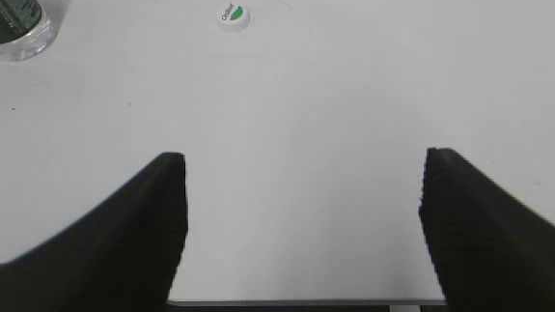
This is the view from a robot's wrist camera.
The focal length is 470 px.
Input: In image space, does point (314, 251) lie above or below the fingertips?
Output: In the image, point (314, 251) is below the fingertips.
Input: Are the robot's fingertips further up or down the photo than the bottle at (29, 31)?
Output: The robot's fingertips are further down in the photo.
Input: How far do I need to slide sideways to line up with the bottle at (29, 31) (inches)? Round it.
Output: About 10 in to the left.
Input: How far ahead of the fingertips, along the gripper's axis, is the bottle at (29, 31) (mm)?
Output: The bottle at (29, 31) is 316 mm ahead.
